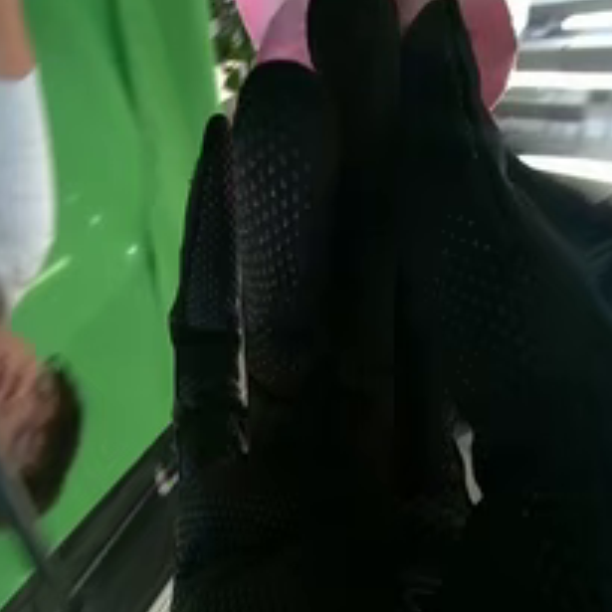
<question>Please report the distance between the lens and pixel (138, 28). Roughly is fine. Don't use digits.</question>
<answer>One thousand eight millimetres.</answer>
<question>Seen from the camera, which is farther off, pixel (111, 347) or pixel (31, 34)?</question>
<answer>Pixel (111, 347).</answer>
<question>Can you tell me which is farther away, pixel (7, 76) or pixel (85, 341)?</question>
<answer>Pixel (85, 341).</answer>
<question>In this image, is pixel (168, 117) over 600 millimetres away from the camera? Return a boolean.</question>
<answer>True</answer>
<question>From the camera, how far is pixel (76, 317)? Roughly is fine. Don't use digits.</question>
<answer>One thousand eighty-six millimetres.</answer>
